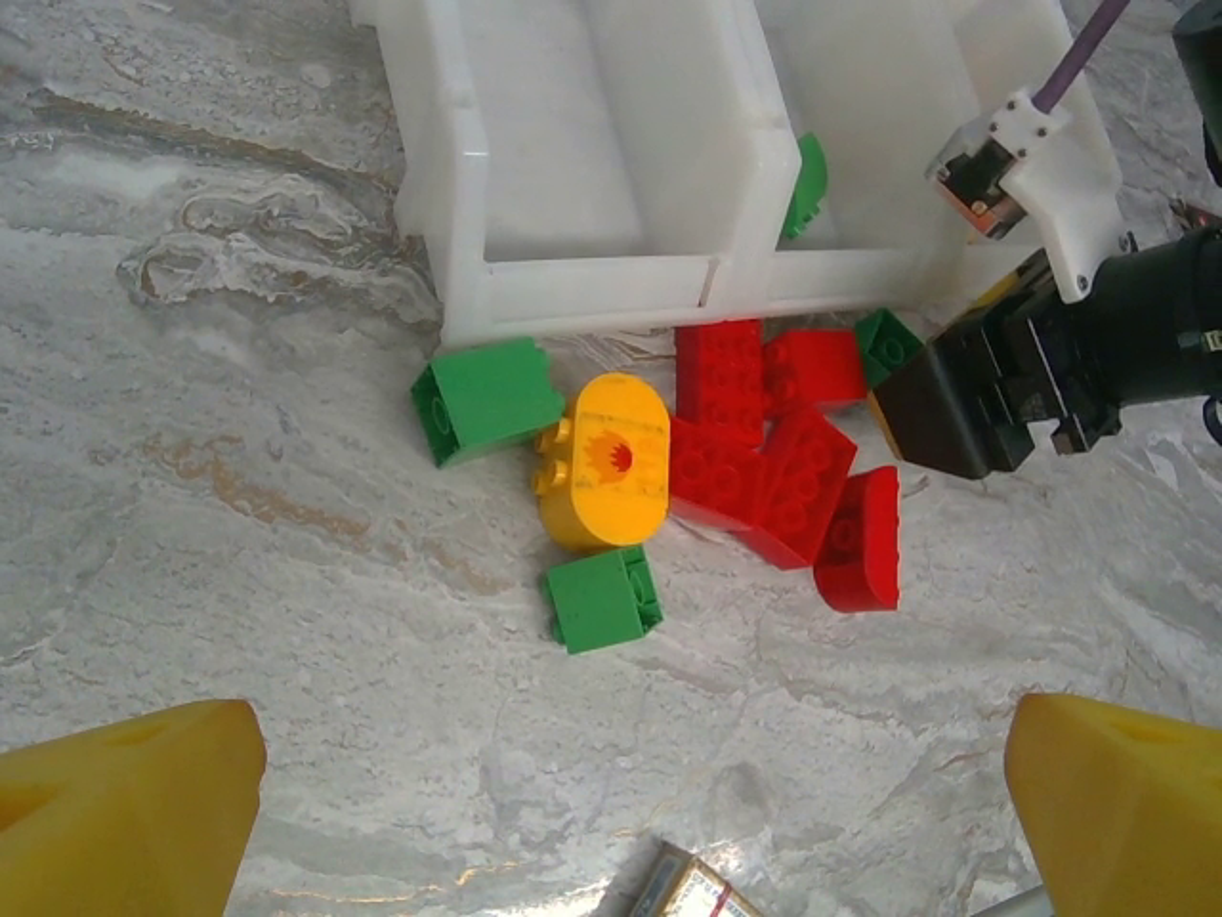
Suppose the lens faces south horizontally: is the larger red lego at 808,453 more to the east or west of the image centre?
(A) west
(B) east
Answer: (A) west
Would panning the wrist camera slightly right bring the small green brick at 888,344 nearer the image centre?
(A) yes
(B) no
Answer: (A) yes
